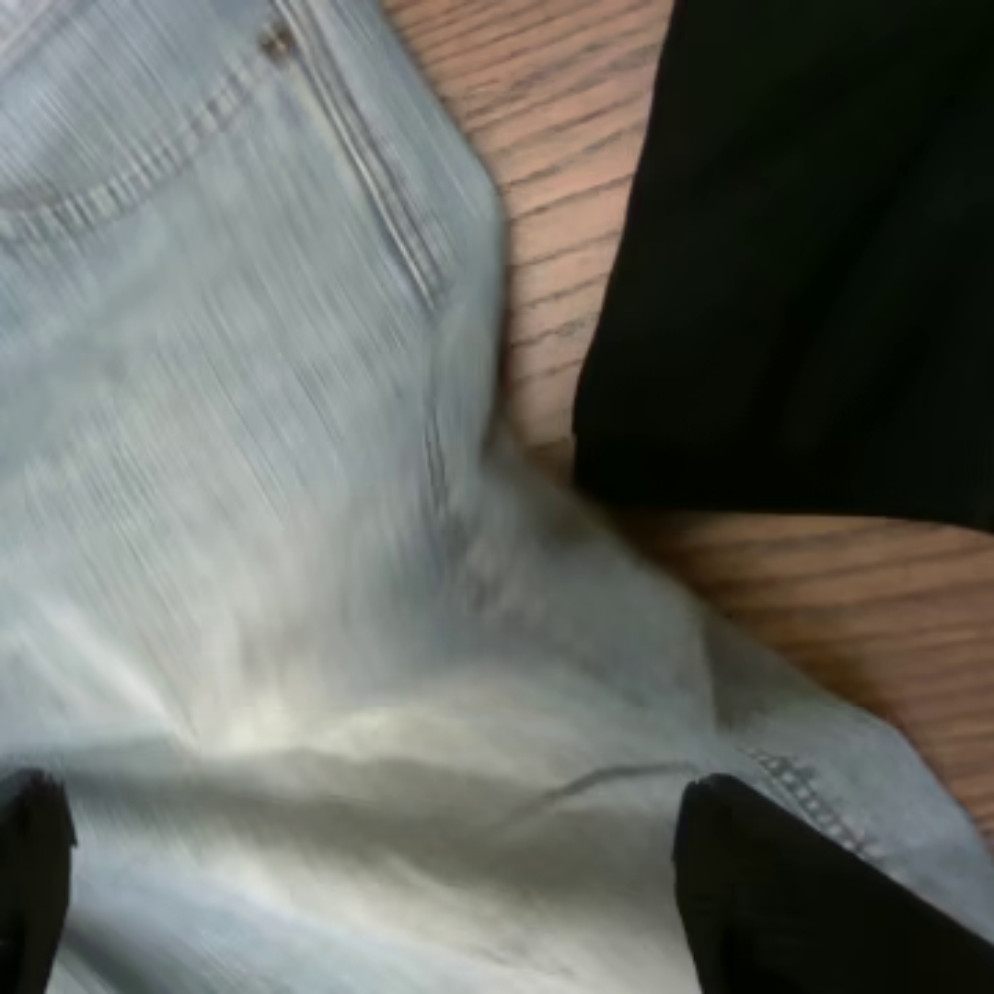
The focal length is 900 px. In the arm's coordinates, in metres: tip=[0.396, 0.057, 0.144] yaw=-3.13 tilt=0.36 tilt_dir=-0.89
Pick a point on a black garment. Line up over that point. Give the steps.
Black garment: pixel (835, 371)
Where the gripper would land: (499, 543)
Offset right in the image ≈ 0.077 m
Offset up in the image ≈ 0.046 m
Image right, in the arm's axes = (cos(yaw), sin(yaw)) = (cos(-3.13), sin(-3.13)) = (-1.000, -0.012)
Image up, in the arm's axes = (-sin(yaw), cos(yaw)) = (0.012, -1.000)
Move = offset right × image right + offset up × image up = 0.077 × (-1.000, -0.012) + 0.046 × (0.012, -1.000) = (-0.076, -0.047) m
Target = tip + move = (0.396, 0.057) + (-0.076, -0.047) = (0.320, 0.010) m
Length of the move = √((-0.076)² + (-0.047)²) = 0.089 m
Already lined up (within 0.02 m)? 0.089 ≥ 0.02, so no
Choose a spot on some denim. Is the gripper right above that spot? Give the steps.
Denim: pixel (191, 570)
Where the gripper would land: (499, 543)
Offset right in the image ≈ -0.090 m
Offset up in the image ≈ -0.014 m
Image right, in the arm's axes = (cos(yaw), sin(yaw)) = (cos(-3.13), sin(-3.13)) = (-1.000, -0.012)
Image up, in the arm's axes = (-sin(yaw), cos(yaw)) = (0.012, -1.000)
Move = offset right × image right + offset up × image up = -0.090 × (-1.000, -0.012) + (-0.014) × (0.012, -1.000) = (0.090, 0.015) m
Target = tip + move = (0.396, 0.057) + (0.090, 0.015) = (0.486, 0.072) m
Length of the move = √(0.090² + 0.015²) = 0.091 m
Lined up (within 0.02 m)? 0.091 ≥ 0.02, so no
